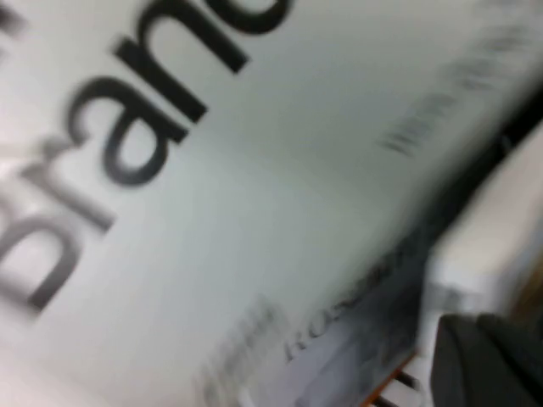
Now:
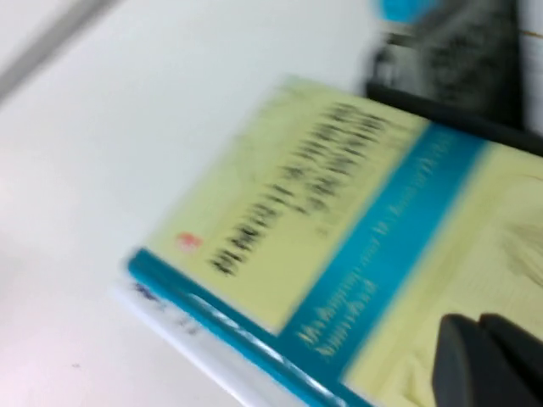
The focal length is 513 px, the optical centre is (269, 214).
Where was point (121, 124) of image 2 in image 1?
out of view
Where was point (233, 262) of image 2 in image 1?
out of view
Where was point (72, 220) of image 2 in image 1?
out of view
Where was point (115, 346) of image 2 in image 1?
out of view
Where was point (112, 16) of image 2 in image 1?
out of view
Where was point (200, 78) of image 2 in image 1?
out of view
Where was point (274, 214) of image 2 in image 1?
out of view
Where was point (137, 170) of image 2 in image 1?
out of view
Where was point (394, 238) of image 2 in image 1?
out of view
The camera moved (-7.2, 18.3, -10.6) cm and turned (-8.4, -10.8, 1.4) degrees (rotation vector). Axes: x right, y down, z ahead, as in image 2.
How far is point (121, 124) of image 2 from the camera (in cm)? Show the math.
In image 1: out of view, so can't triangulate
Depth by eye ≈ 52.9 cm
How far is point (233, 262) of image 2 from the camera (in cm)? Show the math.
In image 1: out of view, so can't triangulate
Depth by eye ≈ 30.8 cm
